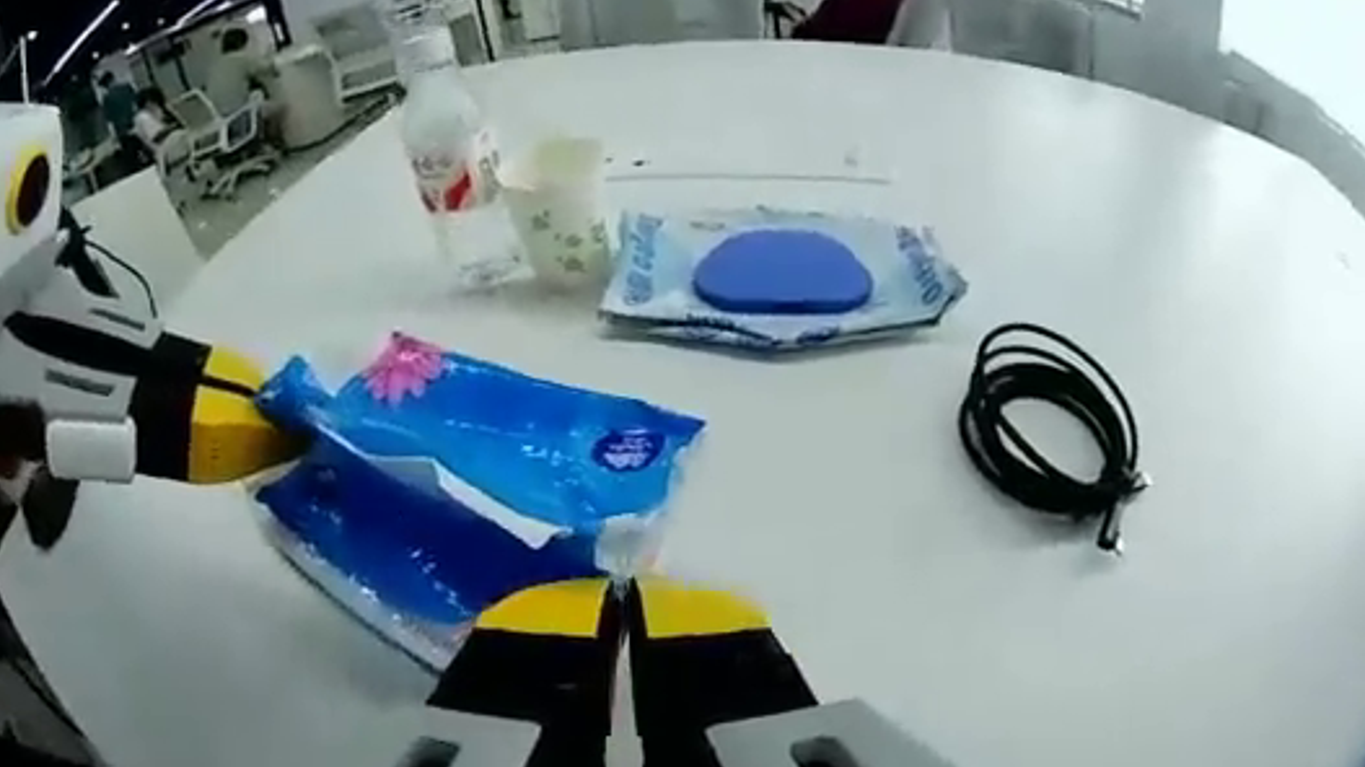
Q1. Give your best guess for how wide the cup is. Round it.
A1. 5 cm

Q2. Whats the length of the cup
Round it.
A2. 9 cm

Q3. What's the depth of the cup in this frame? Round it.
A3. 31 cm

